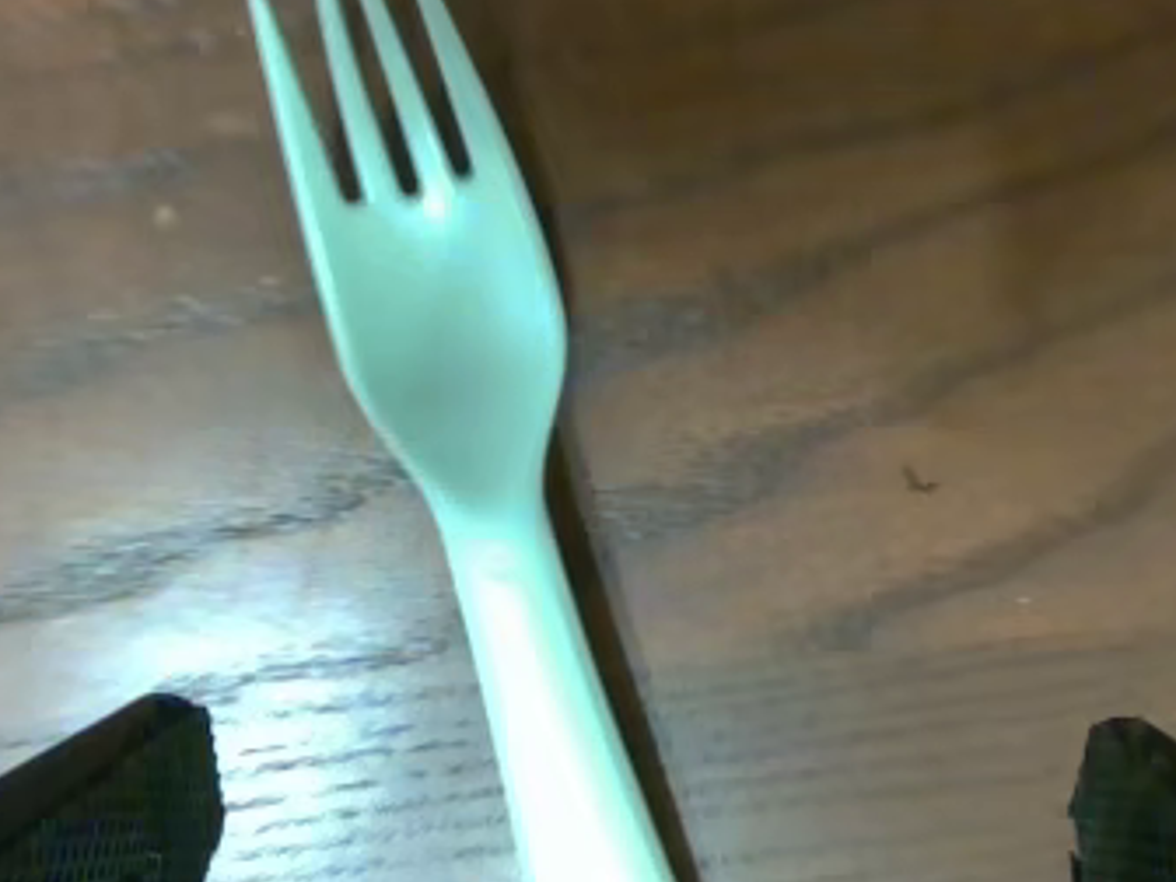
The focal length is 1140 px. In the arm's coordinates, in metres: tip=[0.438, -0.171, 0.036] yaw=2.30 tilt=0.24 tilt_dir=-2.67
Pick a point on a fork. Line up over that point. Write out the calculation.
Fork: pixel (432, 274)
Where the gripper would land: (615, 598)
Gap right in the image: about -0.020 m
Gap up in the image: about 0.039 m
Image right, in the arm's axes = (cos(yaw), sin(yaw)) = (cos(2.30), sin(2.30)) = (-0.666, 0.746)
Image up, in the arm's axes = (-sin(yaw), cos(yaw)) = (-0.746, -0.666)
Move = gap right * image right + gap up * image up = -0.020 * (-0.666, 0.746) + 0.039 * (-0.746, -0.666) = (-0.016, -0.041) m
Goal = tip + move = (0.438, -0.171) + (-0.016, -0.041) = (0.422, -0.212) m
Distance to move = sqrt((-0.016)^2 + (-0.041)^2) = 0.044 m
Lined up to begin with (within 0.02 m)? 0.044 >= 0.02, so no
